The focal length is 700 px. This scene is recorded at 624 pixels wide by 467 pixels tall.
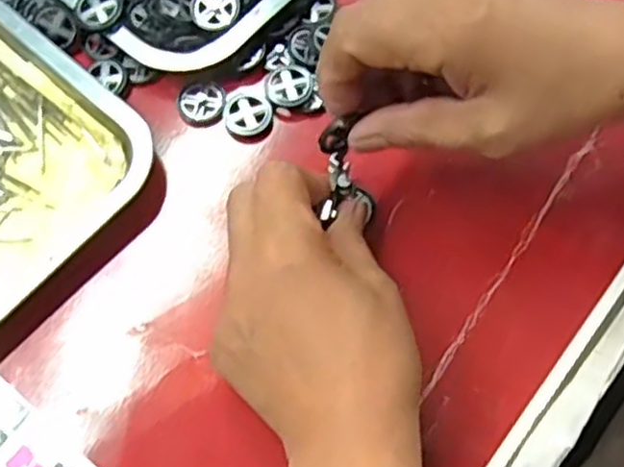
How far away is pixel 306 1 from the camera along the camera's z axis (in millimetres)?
414

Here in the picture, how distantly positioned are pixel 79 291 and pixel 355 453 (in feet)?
0.585

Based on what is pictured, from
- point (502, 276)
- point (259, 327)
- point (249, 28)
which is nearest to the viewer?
point (259, 327)

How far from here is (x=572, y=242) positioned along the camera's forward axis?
1.196 feet

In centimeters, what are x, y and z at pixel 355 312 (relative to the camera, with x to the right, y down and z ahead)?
(1.7, 3.1, 27.5)

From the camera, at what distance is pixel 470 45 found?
267mm

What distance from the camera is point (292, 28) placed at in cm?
40.8

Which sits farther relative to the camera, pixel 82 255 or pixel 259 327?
pixel 82 255

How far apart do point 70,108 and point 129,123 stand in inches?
1.56

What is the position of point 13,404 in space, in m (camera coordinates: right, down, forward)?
(-0.146, 0.084, 0.336)

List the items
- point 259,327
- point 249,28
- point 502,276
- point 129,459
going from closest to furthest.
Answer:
point 259,327, point 129,459, point 502,276, point 249,28

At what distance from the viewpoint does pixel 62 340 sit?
0.346 metres

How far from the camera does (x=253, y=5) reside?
0.401 meters

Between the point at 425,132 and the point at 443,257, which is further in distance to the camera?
the point at 443,257

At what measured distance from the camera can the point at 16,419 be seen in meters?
0.333

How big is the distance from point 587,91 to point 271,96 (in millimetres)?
177

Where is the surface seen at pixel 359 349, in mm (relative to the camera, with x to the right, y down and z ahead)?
(18, 45, 270)

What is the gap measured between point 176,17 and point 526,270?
23.7 cm

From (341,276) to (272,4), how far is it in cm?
19.8

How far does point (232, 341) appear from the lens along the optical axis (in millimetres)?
294

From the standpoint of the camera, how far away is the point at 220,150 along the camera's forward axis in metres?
0.391

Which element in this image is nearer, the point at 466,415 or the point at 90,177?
the point at 466,415

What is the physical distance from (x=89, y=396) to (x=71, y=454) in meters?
0.028
